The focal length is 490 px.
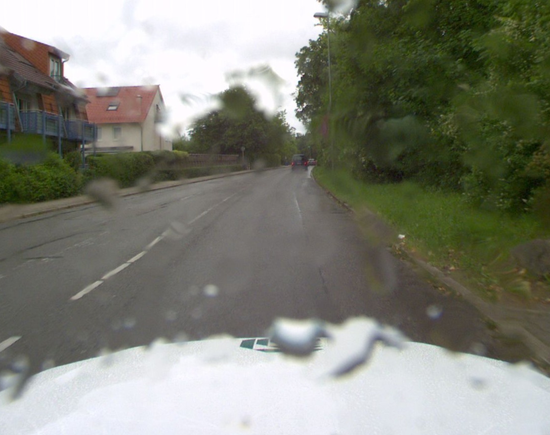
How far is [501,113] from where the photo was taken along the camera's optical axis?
9971mm

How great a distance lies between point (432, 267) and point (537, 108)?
4656mm

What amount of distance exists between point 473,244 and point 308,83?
148ft

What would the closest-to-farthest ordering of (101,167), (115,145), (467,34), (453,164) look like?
(453,164)
(467,34)
(101,167)
(115,145)

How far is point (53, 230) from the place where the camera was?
11.5 m

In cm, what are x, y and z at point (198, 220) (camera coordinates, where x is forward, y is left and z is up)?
(1191, 185, -2)

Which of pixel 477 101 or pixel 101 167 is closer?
pixel 477 101

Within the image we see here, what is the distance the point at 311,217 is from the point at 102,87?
4820 centimetres

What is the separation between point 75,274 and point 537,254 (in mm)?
5753

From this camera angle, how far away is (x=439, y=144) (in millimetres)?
13233

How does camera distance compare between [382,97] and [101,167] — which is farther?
[101,167]

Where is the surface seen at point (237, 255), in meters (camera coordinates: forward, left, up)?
(7.76, 0.59, -0.55)

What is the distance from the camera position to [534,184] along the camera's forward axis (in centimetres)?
869

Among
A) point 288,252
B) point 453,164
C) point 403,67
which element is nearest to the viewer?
point 288,252

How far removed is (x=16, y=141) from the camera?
25498 millimetres

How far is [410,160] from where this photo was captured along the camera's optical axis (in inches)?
657

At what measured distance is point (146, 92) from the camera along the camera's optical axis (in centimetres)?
5223

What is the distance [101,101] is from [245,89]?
27388 mm

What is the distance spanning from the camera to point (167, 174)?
36.6 metres

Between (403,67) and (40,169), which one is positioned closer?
(403,67)

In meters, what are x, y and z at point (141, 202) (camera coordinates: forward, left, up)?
(18.25, 4.96, 0.59)

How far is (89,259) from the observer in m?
7.62

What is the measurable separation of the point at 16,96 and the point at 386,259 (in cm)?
2470
